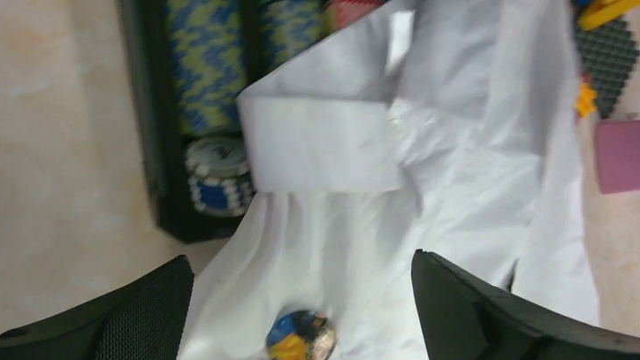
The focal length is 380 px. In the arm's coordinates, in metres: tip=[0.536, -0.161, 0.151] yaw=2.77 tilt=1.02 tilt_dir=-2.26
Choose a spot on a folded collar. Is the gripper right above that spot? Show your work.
Folded collar: pixel (323, 146)
Going straight down, the gripper lands at: (261, 256)
Gap right in the picture ≈ 0.027 m
Gap up in the picture ≈ 0.057 m
Picture right, in the arm's axes = (cos(yaw), sin(yaw)) = (cos(2.77), sin(2.77)) = (-0.932, 0.363)
Picture up, in the arm's axes = (-sin(yaw), cos(yaw)) = (-0.363, -0.932)
Move = gap right × picture right + gap up × picture up = 0.027 × (-0.932, 0.363) + 0.057 × (-0.363, -0.932) = (-0.046, -0.043) m
Target = tip + move = (0.536, -0.161) + (-0.046, -0.043) = (0.490, -0.204) m
Distance to move = √((-0.046)² + (-0.043)²) = 0.063 m
Lined up (within 0.02 m)? 0.063 ≥ 0.02, so no
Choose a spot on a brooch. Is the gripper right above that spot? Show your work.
Brooch: pixel (300, 340)
Going straight down, the gripper lands at: (261, 256)
Gap right in the picture ≈ 0.037 m
Gap up in the picture ≈ -0.053 m
Picture right, in the arm's axes = (cos(yaw), sin(yaw)) = (cos(2.77), sin(2.77)) = (-0.932, 0.363)
Picture up, in the arm's axes = (-sin(yaw), cos(yaw)) = (-0.363, -0.932)
Move = gap right × picture right + gap up × picture up = 0.037 × (-0.932, 0.363) + (-0.053) × (-0.363, -0.932) = (-0.015, 0.063) m
Target = tip + move = (0.536, -0.161) + (-0.015, 0.063) = (0.521, -0.098) m
Distance to move = √((-0.015)² + 0.063²) = 0.065 m
Lined up (within 0.02 m)? 0.065 ≥ 0.02, so no
